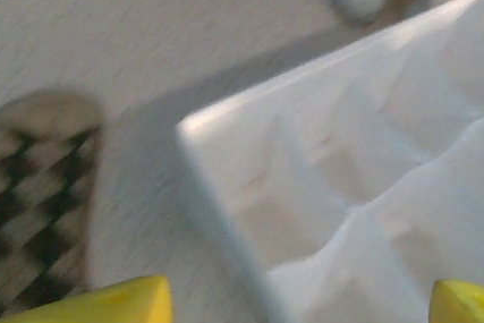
1. My fingers vs the argyle sock @ (27, 185): how far apart, left to right?
[a] 19.2cm to the right [b] 19.2cm to the left
b
2. How far forward until the jaws are level with the argyle sock @ (27, 185)?
[a] 11.2cm [b] 18.9cm [c] 6.7cm
b
